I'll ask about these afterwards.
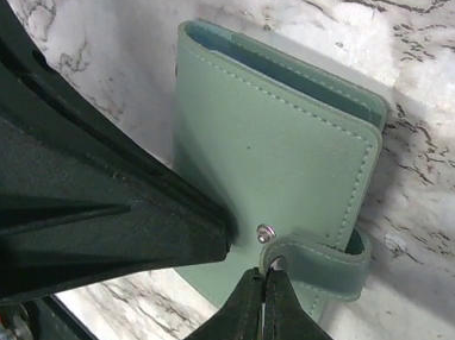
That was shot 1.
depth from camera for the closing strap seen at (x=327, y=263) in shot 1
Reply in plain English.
Close to 139 mm.

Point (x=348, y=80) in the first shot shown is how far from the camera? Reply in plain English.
Point (x=348, y=80) in the first shot shown sits about 132 mm away.

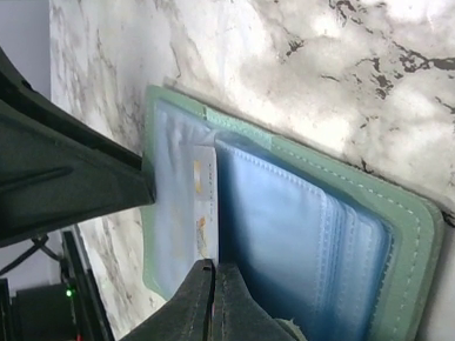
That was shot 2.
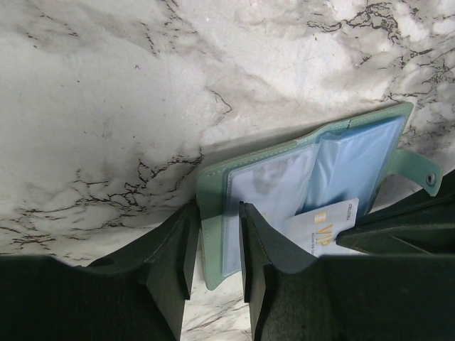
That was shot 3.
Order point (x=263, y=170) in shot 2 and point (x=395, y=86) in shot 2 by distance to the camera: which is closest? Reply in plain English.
Point (x=395, y=86) in shot 2, it seems.

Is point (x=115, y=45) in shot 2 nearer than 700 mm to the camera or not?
yes

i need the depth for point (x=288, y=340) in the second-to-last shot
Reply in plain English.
81 mm.

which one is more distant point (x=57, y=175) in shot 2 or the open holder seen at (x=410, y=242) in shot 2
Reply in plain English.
Point (x=57, y=175) in shot 2 is more distant.

